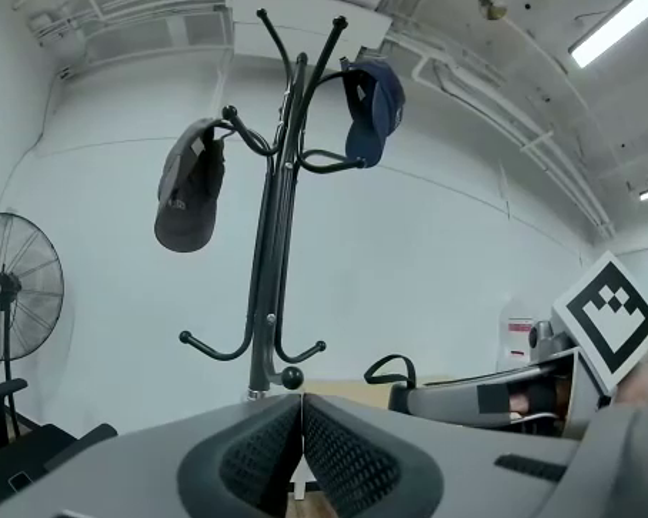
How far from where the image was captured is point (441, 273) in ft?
5.03

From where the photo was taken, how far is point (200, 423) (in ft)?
0.20

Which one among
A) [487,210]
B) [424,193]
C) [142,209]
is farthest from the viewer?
[487,210]

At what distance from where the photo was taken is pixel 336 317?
1.22m

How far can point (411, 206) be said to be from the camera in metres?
1.58

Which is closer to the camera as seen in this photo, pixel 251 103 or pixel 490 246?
pixel 251 103

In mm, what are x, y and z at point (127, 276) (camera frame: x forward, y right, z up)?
(914, -1069, -60)

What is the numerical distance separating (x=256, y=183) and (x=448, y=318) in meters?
1.62

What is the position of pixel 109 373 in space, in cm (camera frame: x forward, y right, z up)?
(74.8, -117.6, -59.3)

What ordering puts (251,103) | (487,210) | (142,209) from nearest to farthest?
(142,209) < (251,103) < (487,210)

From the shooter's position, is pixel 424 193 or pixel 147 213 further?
pixel 424 193

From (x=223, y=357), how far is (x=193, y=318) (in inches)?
34.44

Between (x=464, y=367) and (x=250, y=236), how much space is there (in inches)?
71.61

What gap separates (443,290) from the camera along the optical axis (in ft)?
4.93

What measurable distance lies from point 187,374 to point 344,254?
112.5cm

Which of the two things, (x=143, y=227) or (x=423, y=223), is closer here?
(x=143, y=227)

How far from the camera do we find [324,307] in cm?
121.5

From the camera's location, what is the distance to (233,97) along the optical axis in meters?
1.37

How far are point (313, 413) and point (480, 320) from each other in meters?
2.02

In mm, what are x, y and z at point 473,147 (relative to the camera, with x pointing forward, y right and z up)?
(2036, 1599, 1226)

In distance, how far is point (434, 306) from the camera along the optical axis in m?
1.45

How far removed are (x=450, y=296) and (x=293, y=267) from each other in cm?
118.6

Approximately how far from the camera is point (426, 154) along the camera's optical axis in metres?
1.77
